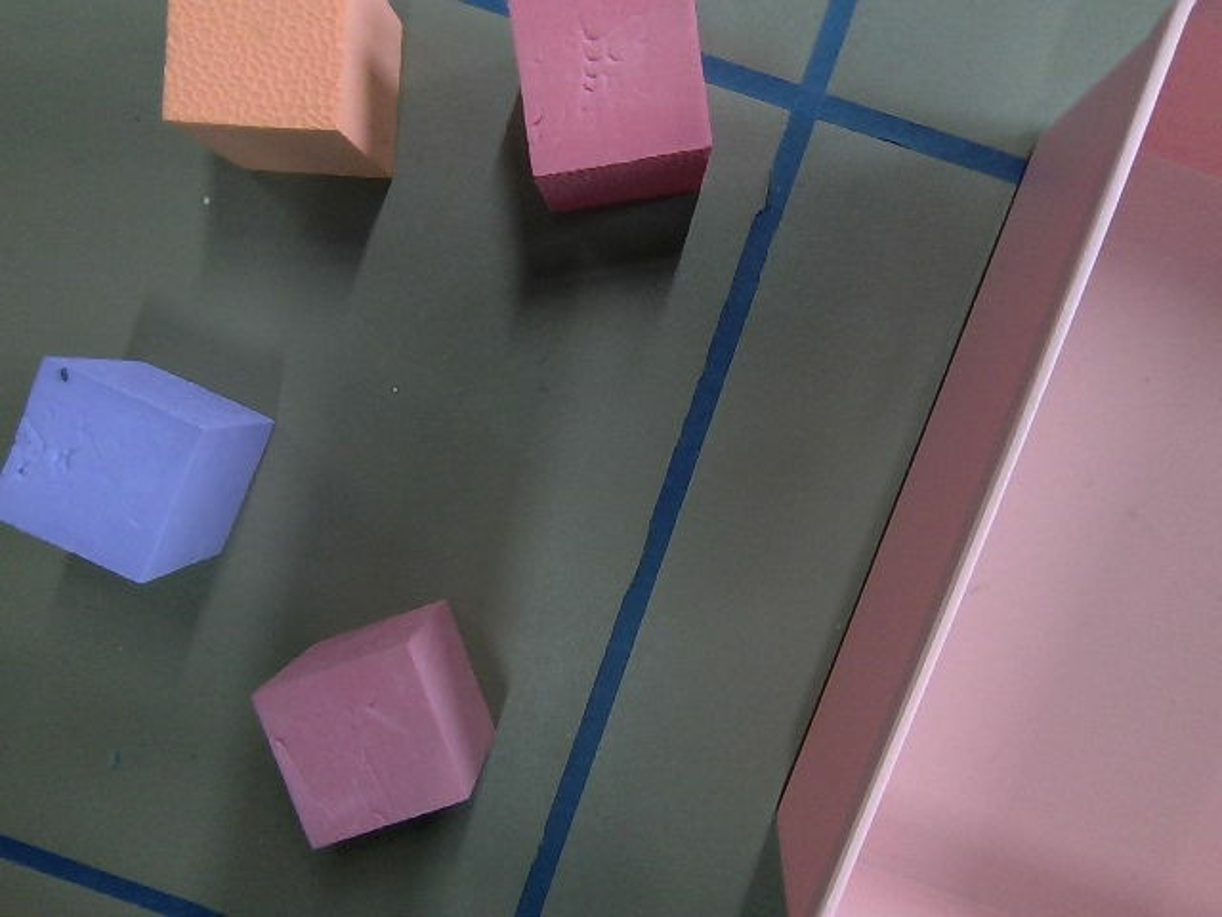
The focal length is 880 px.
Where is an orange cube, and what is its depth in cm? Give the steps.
Location: (287, 86)
Opposite edges: (164, 76), (397, 90)
Apparent size = √((397 - 164)² + (90 - 76)²) = 233 px
Real size ≈ 8.0 cm
Distance = focal length × real size / apparent size = 880 × 8.0 / 233 = 30.2 cm
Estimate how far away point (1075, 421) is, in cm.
34.3
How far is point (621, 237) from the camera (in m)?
0.346
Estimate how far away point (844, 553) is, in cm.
35.1
